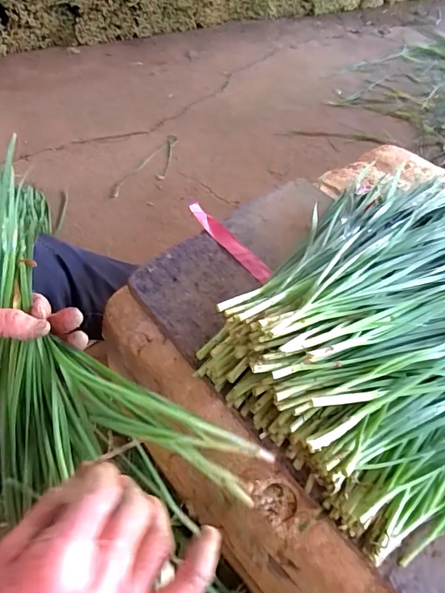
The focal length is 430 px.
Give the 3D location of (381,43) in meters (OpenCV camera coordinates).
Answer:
(0.613, -0.992, 1.664)

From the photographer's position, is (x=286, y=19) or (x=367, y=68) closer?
(x=367, y=68)

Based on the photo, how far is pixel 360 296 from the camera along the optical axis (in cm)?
35.8

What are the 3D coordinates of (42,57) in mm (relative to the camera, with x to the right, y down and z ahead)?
(-691, -915, 1562)

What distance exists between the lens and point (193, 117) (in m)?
1.319

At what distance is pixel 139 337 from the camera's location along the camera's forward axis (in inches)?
18.19

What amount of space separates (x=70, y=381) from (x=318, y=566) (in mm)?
243

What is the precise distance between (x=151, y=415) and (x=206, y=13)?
1939 millimetres

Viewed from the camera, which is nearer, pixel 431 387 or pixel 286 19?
pixel 431 387

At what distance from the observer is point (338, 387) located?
325 mm

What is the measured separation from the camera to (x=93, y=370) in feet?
1.082

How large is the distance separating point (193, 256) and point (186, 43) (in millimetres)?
1505

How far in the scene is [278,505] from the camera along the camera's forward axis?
0.371 m

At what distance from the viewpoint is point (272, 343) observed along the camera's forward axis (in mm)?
339

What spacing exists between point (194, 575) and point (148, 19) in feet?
6.436

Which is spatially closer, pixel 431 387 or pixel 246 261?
pixel 431 387

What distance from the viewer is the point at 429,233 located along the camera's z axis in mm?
435

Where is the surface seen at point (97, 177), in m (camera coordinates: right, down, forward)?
(-0.339, -0.322, 1.122)

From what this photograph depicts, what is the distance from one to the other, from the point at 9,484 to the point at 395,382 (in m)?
0.280

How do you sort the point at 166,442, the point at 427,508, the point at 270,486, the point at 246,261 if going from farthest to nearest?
the point at 246,261 > the point at 270,486 > the point at 427,508 > the point at 166,442

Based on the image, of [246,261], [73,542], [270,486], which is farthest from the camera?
[246,261]

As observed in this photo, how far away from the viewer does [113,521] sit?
229 millimetres

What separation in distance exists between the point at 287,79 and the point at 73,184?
858 millimetres
